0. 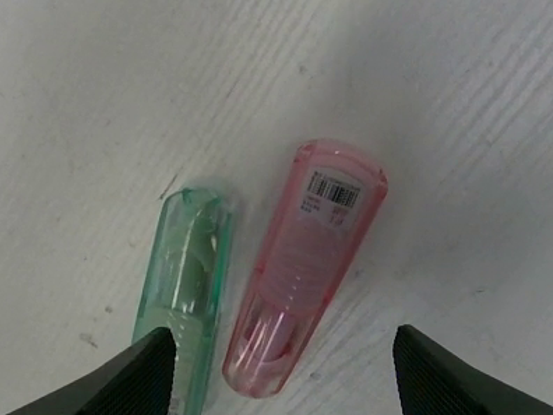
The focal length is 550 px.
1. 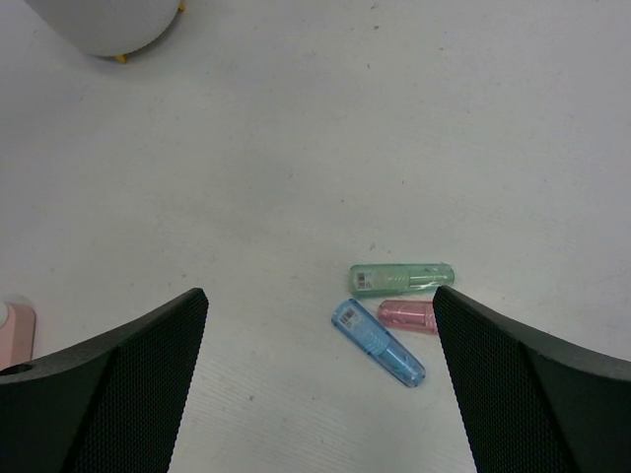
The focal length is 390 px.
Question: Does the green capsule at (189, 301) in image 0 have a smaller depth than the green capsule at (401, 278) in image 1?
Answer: yes

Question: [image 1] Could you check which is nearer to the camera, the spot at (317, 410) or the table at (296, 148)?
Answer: the spot at (317, 410)

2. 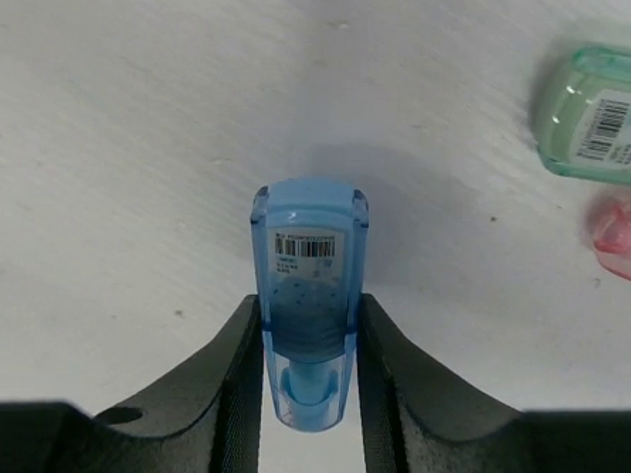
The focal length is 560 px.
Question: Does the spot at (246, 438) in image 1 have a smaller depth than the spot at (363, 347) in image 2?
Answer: no

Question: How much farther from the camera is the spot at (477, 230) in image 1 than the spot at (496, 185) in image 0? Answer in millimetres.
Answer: 173 millimeters

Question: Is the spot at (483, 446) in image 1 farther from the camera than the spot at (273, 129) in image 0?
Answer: no

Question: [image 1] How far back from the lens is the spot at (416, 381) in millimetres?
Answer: 293 millimeters

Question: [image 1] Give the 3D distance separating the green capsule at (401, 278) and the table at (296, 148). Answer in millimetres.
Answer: 158 millimeters

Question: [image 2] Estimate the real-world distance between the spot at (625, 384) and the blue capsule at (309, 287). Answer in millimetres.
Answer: 107 millimeters

